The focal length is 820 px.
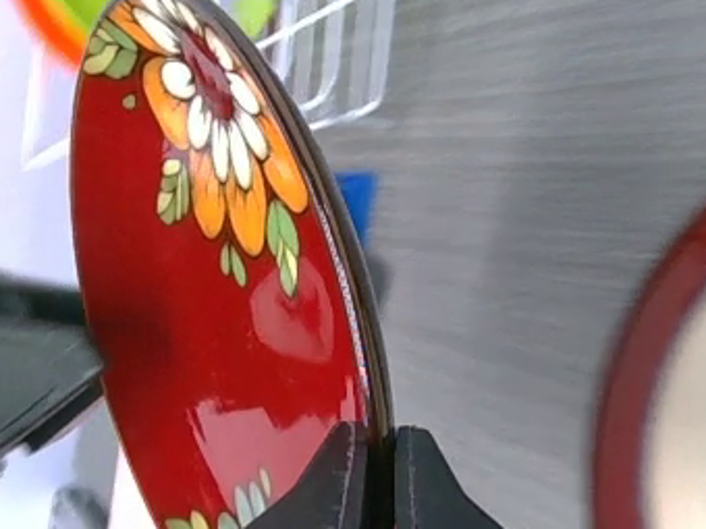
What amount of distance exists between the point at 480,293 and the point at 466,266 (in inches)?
0.64

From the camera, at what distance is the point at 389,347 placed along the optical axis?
393 mm

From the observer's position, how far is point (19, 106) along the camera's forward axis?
0.746 meters

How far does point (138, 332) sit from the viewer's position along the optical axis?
9.04 inches

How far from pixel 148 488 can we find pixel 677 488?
0.161m

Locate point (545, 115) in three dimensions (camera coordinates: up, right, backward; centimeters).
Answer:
(6.0, 7.8, -33.1)

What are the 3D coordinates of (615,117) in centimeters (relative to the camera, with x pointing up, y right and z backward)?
(5.4, 9.7, -30.1)

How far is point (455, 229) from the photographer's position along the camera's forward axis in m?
0.366

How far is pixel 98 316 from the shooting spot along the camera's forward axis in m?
0.239

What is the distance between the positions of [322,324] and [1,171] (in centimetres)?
66.3

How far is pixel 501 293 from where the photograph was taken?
33.5 cm

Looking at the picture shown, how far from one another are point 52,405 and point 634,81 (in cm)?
22.4

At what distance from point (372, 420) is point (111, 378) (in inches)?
5.23

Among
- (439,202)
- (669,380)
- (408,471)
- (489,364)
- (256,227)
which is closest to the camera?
(408,471)

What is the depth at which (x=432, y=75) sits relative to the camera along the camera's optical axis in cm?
39.9

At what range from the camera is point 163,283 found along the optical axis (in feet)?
0.713

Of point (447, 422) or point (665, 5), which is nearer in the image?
point (665, 5)

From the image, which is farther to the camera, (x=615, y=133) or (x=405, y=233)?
(x=405, y=233)

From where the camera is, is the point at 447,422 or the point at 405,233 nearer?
the point at 447,422

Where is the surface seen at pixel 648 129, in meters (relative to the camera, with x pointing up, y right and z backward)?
(0.048, 0.105, -0.287)

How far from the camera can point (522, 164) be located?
33.8cm

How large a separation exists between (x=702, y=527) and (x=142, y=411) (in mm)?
170

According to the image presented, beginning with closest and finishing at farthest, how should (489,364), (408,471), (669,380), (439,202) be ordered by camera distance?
(408,471) → (669,380) → (489,364) → (439,202)
